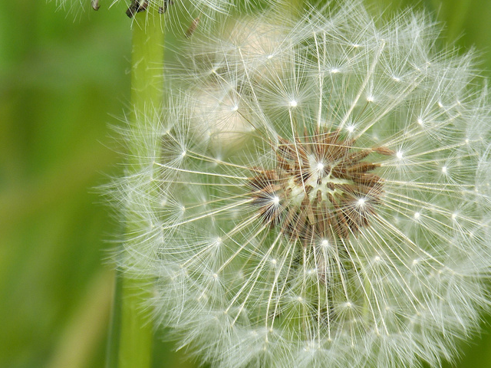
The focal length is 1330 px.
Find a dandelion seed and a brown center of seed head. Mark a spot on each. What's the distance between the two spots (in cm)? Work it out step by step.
Dandelion seed: pixel (330, 205), depth ≈ 13.8 cm
Brown center of seed head: pixel (318, 187), depth ≈ 13.8 cm
Offset in the image plane ≈ 0.2 cm
Depth offset = 13.8 - 13.8 = 0.0 cm
Total distance = √(offset in the image plane² + depth offset²) = √(0.2² + 0.0²) = 0.2 cm
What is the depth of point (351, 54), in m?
0.151
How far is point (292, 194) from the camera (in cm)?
13.8
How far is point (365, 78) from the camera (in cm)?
15.1
